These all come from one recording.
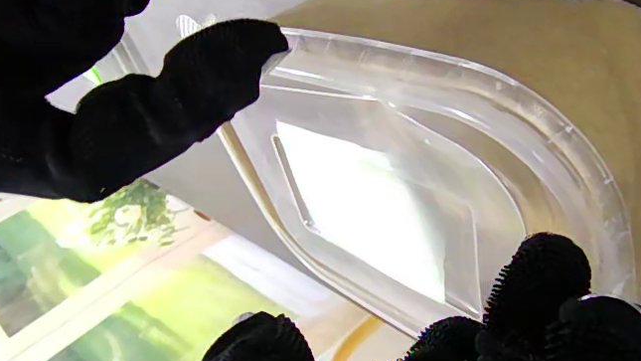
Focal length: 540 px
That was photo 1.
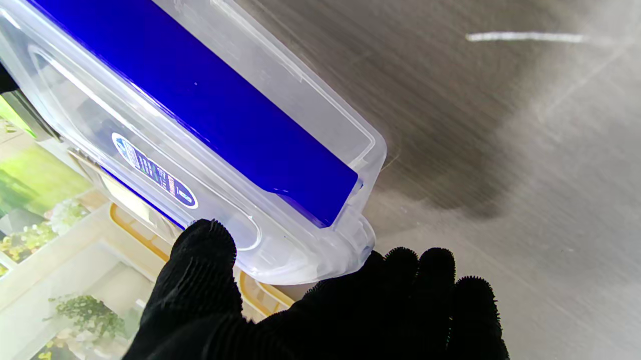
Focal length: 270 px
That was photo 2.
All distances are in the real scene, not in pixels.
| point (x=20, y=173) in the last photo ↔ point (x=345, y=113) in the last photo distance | 67.3 centimetres |
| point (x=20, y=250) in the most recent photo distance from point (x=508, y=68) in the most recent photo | 67.0 centimetres |
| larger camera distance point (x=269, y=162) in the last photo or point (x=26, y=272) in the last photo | point (x=26, y=272) in the last photo |
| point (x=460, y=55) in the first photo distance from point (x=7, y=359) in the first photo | 50.7 centimetres |
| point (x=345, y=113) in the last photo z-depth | 14.1 centimetres |
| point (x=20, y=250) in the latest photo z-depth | 44.5 centimetres |
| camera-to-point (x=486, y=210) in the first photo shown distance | 12.6 centimetres |
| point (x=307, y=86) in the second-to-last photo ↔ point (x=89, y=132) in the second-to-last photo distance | 5.5 centimetres |
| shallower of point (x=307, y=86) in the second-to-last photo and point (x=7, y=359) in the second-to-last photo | point (x=307, y=86) in the second-to-last photo |
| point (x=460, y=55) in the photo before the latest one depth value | 11.9 centimetres |
